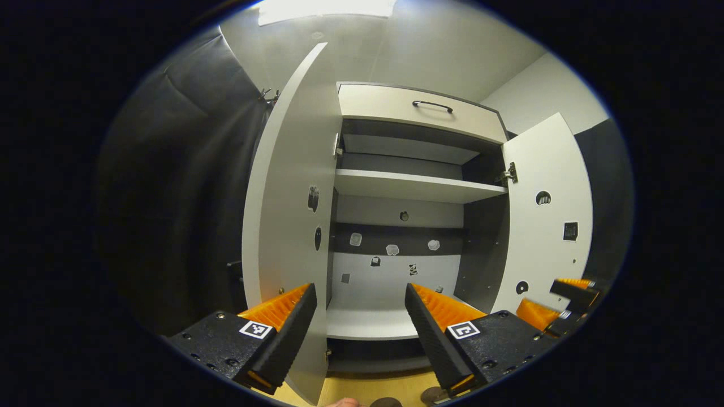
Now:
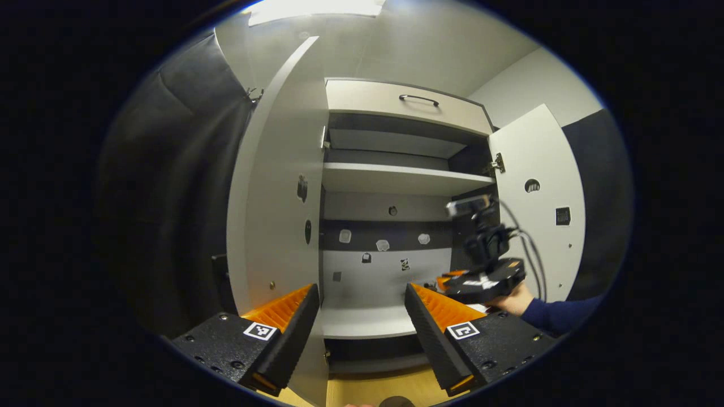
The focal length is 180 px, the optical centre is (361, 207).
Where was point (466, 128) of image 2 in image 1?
[480, 135]
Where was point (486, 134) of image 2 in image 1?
[500, 142]
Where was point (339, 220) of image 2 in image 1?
[350, 223]
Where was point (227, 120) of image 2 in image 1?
[241, 121]
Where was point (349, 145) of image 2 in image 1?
[363, 150]
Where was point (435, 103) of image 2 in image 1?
[449, 109]
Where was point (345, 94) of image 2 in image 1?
[358, 100]
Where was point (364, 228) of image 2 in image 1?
[375, 232]
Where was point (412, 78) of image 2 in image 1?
[425, 84]
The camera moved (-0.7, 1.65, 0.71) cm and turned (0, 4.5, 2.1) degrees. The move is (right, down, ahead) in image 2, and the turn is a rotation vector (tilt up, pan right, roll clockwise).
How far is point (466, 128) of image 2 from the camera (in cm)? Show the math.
Match in image 1: (480, 135)
Lens distortion: too large to triangulate
Depth by eye: about 36.9 cm
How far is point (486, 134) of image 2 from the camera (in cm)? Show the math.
Match in image 1: (500, 142)
Lens distortion: too large to triangulate
Depth by eye: about 37.4 cm
